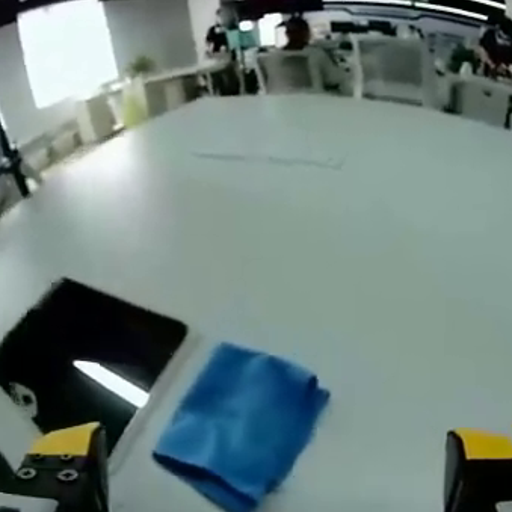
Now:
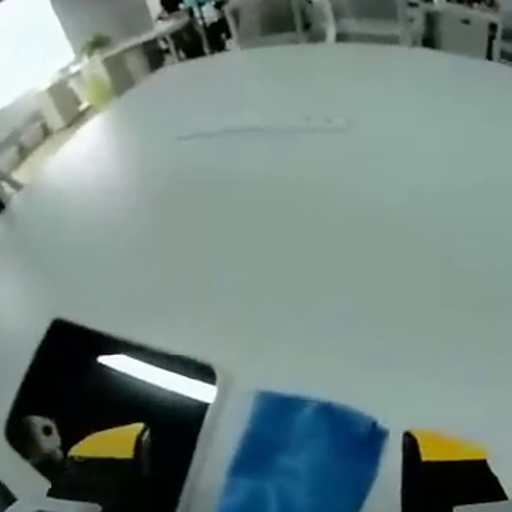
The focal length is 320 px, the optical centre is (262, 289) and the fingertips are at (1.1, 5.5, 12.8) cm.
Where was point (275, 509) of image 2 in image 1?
[212, 445]
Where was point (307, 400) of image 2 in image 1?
[258, 353]
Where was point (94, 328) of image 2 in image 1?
[94, 287]
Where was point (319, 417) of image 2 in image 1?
[265, 367]
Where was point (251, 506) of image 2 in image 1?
[190, 436]
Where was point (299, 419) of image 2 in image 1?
[248, 367]
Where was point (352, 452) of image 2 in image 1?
[289, 402]
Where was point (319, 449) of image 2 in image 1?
[261, 395]
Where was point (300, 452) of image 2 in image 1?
[244, 396]
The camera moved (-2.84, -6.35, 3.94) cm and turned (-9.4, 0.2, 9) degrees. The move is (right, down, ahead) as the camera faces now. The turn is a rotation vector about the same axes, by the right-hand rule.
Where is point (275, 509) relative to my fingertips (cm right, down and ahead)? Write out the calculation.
In image 1: (212, 445)
Lens distortion: too large to triangulate
Depth ≈ 16.0 cm
Right of the camera ≈ 0.8 cm
Down from the camera ≈ 13.3 cm
From the fingertips = (right, down, depth) - fingertips = (0.8, 13.3, 16.0) - (1.1, 5.5, 12.8) = (-0.3, 7.8, 3.2) cm
If I closed now, would that point be between the fingertips? no
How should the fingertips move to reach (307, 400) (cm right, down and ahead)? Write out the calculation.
In image 1: (258, 353)
Lens distortion: small
With the camera's turn undone = (258, 353) rotated by (9.4, -0.2, -9) degrees = (263, 300)
Disparity in y = 300 - 400 = -100 px
Pixels from centre = 300 - 289 = 11 px
Depth = (focal length * move down - pixels from centre * move ahead) / disparity = (320 * (-6.35) - 11 * 3.94) / (-100) = (-2032 - 43.34) / (-100) = -2075.34 / (-100) = 20.8 cm
Right of the camera ≈ 3.0 cm
Down from the camera ≈ 7.6 cm
From the fingertips = (right, down, depth) - fingertips = (3.0, 7.6, 20.8) - (1.1, 5.5, 12.8) = (1.9, 2.1, 8.0) cm
If I closed now, would that point be between the fingertips? no
